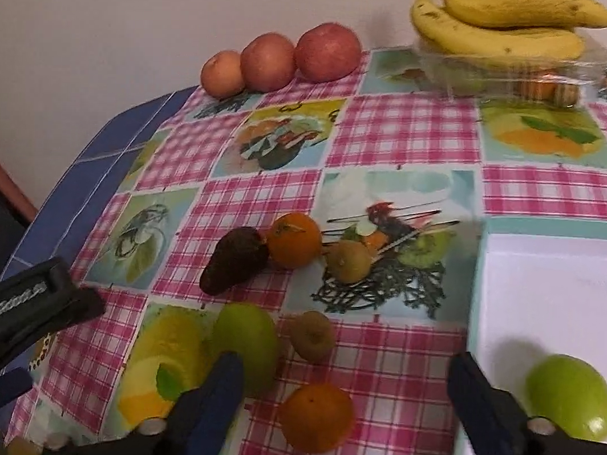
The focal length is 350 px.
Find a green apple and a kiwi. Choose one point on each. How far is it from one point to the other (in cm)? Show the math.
Green apple: pixel (249, 350), depth ≈ 17.3 cm
Kiwi: pixel (312, 334), depth ≈ 18.1 cm
Offset in the image plane ≈ 3.3 cm
Depth offset = 18.1 - 17.3 = 0.8 cm
Distance = √(offset in the image plane² + depth offset²) = √(3.3² + 0.8²) = 3.4 cm
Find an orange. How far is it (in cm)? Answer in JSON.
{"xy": [316, 417], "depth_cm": 14.7}
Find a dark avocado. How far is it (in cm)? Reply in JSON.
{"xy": [235, 259], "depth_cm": 21.8}
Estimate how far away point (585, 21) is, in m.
0.208
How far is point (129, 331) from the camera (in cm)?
24.0
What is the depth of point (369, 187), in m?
0.252
